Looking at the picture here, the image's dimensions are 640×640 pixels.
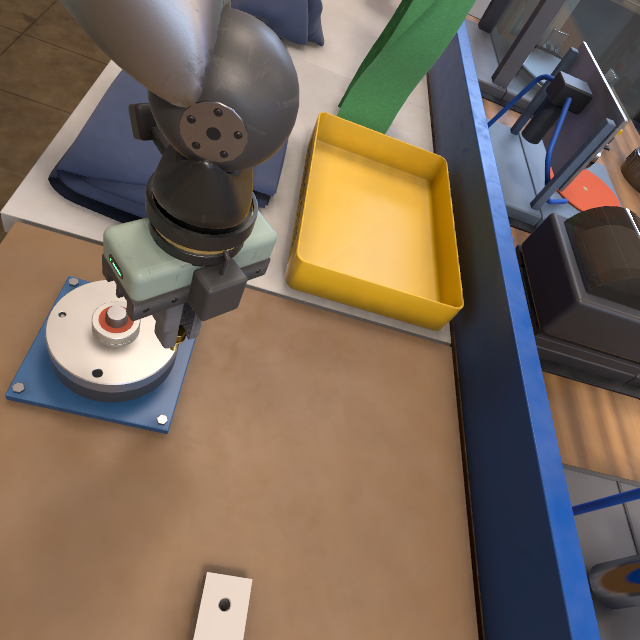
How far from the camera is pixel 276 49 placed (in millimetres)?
236

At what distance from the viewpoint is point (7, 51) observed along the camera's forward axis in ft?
6.58

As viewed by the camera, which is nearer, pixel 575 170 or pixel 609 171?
pixel 575 170

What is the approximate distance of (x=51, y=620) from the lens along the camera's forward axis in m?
0.39

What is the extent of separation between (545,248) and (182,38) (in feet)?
2.16

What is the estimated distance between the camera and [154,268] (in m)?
0.31

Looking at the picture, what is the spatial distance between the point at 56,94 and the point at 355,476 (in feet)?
6.80

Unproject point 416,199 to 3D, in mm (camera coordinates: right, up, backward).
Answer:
(170, 213, -876)

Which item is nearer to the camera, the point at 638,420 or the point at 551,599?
the point at 551,599

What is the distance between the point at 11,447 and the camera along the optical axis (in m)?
0.45

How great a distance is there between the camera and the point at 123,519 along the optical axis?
0.45 meters

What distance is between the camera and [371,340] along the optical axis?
26.05 inches

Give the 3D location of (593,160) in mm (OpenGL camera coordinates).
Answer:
(473, 276, -858)

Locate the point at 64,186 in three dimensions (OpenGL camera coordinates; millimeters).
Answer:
(-324, 169, -630)

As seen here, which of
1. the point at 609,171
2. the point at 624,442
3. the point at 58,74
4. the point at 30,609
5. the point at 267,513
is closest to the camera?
the point at 30,609

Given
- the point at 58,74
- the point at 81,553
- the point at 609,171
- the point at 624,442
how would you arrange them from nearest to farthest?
the point at 81,553, the point at 624,442, the point at 609,171, the point at 58,74

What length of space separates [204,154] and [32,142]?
6.230 feet

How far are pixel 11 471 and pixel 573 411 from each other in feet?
2.28

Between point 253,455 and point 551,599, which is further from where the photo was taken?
point 253,455

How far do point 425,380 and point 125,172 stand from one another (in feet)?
1.56

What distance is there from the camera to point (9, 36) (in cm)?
206.0

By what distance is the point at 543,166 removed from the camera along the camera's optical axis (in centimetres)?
105.6

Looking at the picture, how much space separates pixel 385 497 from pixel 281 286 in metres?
0.29
